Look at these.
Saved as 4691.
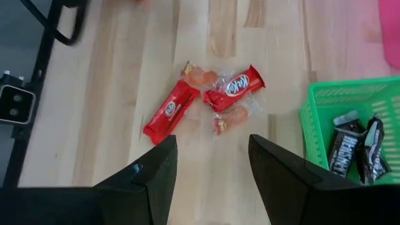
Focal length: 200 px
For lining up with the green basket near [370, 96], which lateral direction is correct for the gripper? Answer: Right.
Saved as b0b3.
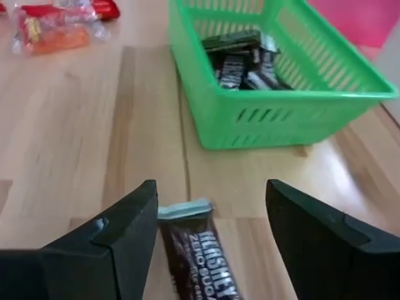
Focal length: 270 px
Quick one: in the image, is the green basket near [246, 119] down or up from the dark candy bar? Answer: Up.
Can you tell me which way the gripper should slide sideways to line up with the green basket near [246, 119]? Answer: Right.
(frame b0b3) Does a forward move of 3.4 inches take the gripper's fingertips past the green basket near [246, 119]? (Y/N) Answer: Y.
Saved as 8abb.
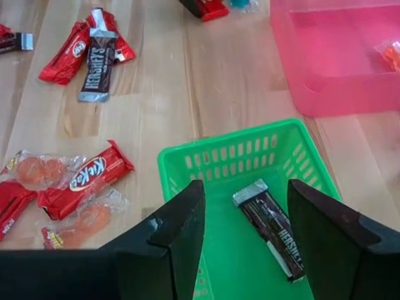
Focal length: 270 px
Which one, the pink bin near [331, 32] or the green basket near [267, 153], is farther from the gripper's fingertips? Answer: The pink bin.
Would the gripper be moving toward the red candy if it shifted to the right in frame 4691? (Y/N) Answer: N.
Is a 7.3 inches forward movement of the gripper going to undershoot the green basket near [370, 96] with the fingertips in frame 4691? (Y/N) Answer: N.
